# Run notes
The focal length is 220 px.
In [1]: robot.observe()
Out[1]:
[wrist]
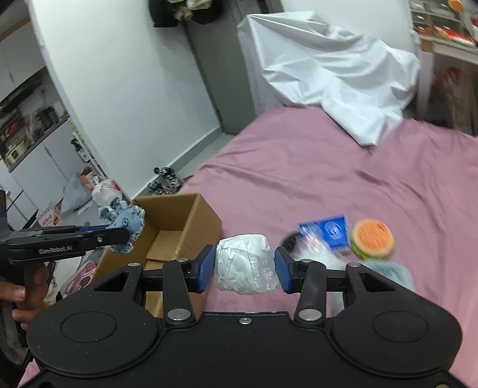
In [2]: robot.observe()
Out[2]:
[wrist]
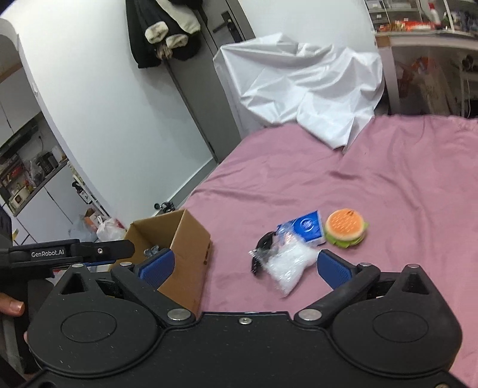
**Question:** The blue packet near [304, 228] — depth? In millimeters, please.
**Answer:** The blue packet near [304, 228] sits 325 mm from the camera.

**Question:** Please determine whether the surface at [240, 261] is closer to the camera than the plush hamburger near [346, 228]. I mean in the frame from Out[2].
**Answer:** no

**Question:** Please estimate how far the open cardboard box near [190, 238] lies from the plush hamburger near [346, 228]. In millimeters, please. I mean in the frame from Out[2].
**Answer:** The estimated distance from the plush hamburger near [346, 228] to the open cardboard box near [190, 238] is 244 mm.

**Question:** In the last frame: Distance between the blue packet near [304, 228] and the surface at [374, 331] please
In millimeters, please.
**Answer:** A straight line from the blue packet near [304, 228] to the surface at [374, 331] would be 287 mm long.

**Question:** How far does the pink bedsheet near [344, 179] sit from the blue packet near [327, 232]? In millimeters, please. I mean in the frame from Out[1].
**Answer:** The blue packet near [327, 232] and the pink bedsheet near [344, 179] sit about 142 mm from each other.

